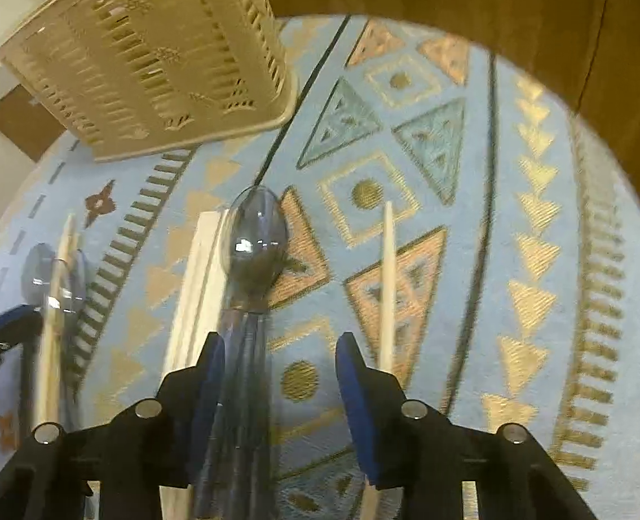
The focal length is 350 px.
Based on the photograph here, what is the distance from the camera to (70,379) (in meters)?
0.169

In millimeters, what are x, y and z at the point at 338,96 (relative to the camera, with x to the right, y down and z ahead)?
(15, -113, 223)

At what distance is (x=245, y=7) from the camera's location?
0.146m

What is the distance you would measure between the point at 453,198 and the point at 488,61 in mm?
144

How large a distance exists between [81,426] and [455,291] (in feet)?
0.737

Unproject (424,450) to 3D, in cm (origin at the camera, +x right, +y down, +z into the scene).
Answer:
(2.4, 4.2, 6.6)

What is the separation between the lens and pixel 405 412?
7.9cm

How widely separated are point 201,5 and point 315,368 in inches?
7.43

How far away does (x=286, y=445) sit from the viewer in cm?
13.9

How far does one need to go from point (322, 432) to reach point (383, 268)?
81 mm

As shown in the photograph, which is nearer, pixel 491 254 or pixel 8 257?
pixel 491 254

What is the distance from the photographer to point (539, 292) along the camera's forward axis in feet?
0.476

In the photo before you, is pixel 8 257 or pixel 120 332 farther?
pixel 8 257

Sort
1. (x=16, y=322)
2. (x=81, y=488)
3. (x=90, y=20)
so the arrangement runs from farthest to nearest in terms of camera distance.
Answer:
1. (x=16, y=322)
2. (x=90, y=20)
3. (x=81, y=488)

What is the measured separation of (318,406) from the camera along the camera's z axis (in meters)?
0.144

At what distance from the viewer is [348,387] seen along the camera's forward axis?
10.2cm

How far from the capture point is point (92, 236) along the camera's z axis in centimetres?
21.5

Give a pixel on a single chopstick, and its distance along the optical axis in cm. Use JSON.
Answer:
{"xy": [388, 278], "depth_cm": 16.1}
